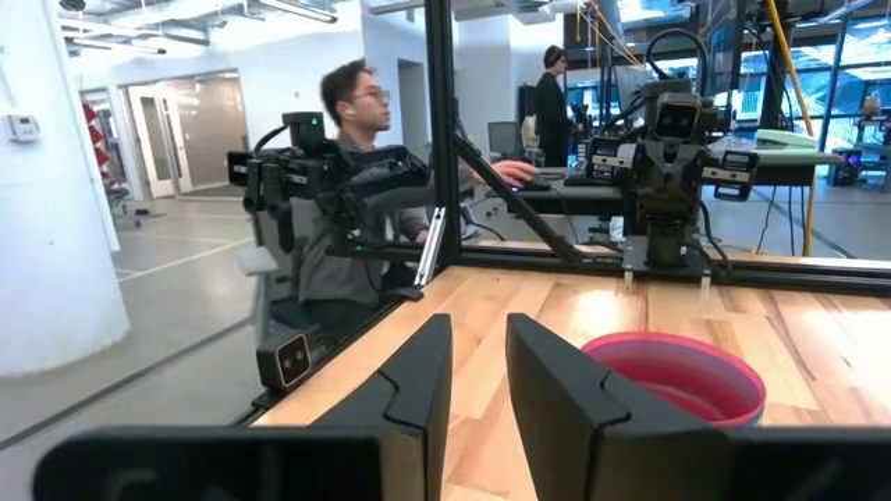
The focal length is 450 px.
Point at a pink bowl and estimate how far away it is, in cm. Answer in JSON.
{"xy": [688, 370], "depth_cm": 33.8}
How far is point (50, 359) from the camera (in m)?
2.201
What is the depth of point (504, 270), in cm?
78.9
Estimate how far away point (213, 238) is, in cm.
421.4
